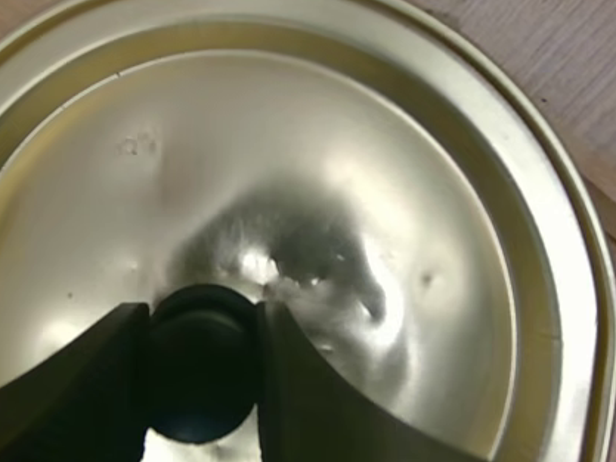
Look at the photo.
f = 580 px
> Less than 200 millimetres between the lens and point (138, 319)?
Yep
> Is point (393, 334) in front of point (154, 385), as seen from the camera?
Nope
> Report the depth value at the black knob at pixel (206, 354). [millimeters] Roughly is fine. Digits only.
114
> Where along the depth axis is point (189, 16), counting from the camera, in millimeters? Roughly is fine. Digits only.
128
